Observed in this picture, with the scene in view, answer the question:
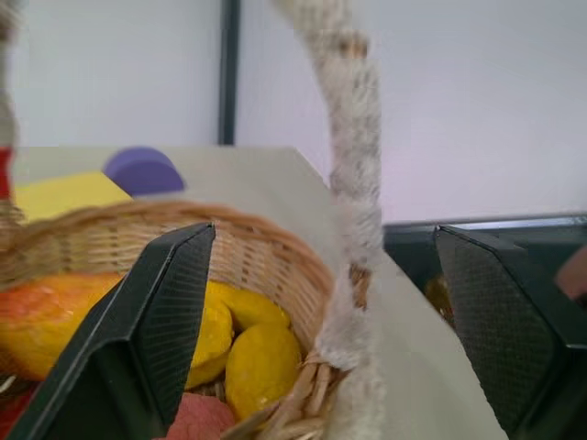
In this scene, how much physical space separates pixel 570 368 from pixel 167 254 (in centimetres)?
7.3

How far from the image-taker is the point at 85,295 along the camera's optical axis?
191 mm

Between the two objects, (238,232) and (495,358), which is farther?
(238,232)

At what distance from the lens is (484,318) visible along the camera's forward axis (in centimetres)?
7.6

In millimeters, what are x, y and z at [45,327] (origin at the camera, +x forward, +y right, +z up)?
(178, -121, -54)

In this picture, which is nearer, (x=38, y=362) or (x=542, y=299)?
(x=542, y=299)

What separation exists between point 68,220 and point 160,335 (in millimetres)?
207

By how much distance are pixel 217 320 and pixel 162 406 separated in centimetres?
14.7

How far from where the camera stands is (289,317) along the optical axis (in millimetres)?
234

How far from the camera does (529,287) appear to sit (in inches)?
2.57

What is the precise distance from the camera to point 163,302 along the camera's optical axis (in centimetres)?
6.7

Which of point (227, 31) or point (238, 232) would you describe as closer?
point (238, 232)

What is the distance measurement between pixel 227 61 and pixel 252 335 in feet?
2.243

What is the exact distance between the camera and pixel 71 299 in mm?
189

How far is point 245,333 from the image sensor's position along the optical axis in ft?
0.702

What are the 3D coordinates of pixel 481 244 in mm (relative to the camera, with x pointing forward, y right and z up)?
(80, 43, -5)

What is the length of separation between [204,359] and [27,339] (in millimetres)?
87

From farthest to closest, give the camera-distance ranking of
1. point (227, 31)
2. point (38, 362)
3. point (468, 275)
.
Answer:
point (227, 31) > point (38, 362) > point (468, 275)

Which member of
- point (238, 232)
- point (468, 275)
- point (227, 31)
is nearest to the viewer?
point (468, 275)

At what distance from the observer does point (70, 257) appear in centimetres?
23.7

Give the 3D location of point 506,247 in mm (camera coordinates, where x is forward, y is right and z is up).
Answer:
(77, 47, -6)

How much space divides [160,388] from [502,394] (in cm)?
6.6

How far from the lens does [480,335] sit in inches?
3.06
